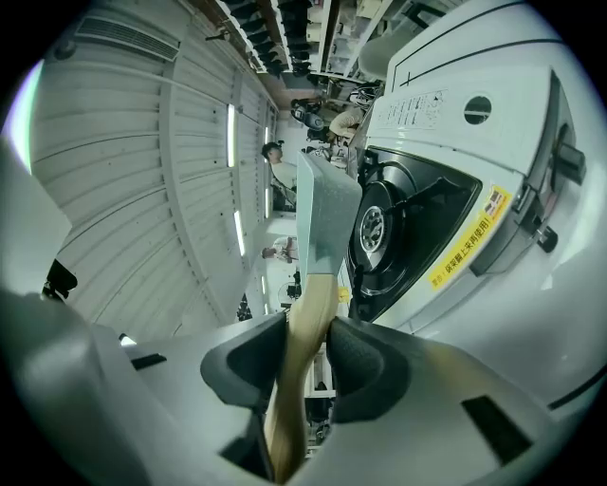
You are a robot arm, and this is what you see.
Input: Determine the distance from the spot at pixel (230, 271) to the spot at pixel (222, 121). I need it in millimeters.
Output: Roughly 3921 mm in a straight line.
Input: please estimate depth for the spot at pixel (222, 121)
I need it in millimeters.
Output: About 2266 mm from the camera.
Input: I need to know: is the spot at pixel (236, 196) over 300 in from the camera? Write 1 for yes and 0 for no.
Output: 0
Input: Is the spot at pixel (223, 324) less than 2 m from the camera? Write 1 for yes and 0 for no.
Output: 0
